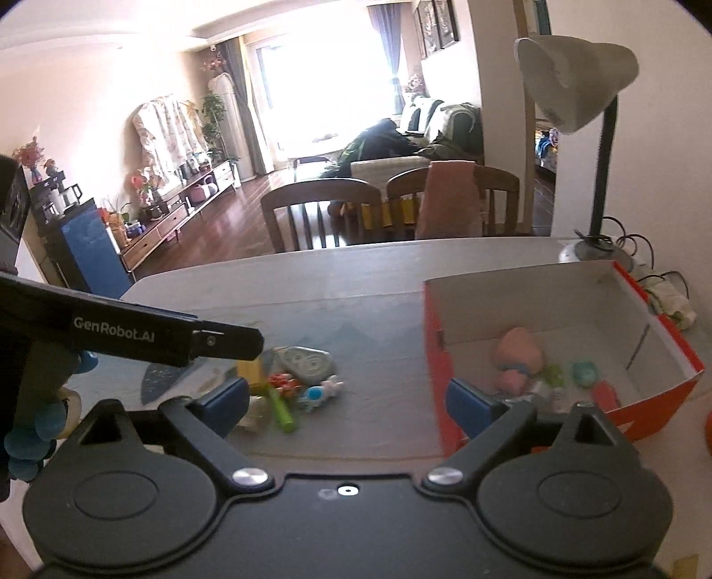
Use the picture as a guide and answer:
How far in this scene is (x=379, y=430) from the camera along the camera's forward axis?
34.5 centimetres

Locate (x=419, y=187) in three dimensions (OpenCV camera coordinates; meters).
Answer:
(0.233, -0.378, 1.026)

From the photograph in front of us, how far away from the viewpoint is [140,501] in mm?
43

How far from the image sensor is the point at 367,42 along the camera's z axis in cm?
351.8

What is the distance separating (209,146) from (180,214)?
1.44 m

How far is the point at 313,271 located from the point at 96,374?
0.49 meters

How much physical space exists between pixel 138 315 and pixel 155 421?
0.143ft

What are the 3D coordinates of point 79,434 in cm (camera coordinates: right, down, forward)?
(-6.8, 3.3, 5.9)

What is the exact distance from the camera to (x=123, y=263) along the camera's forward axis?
7.442 feet

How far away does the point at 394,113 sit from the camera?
4121 millimetres

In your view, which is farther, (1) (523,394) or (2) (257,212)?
(2) (257,212)

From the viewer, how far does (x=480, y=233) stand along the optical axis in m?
1.07

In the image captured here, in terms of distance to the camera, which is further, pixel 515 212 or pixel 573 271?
pixel 515 212

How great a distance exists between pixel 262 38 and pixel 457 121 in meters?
3.74

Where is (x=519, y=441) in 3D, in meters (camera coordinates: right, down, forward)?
(0.043, 0.035, 0.070)

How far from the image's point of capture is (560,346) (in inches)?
14.85

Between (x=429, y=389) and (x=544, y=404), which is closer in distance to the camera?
(x=544, y=404)

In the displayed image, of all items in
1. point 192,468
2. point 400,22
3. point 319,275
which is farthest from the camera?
point 400,22

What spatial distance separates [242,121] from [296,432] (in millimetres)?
4929

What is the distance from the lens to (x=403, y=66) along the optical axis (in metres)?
3.67

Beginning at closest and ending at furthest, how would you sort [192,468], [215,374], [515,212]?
[192,468], [215,374], [515,212]

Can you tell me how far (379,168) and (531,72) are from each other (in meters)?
1.57

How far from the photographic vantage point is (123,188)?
100.96 inches
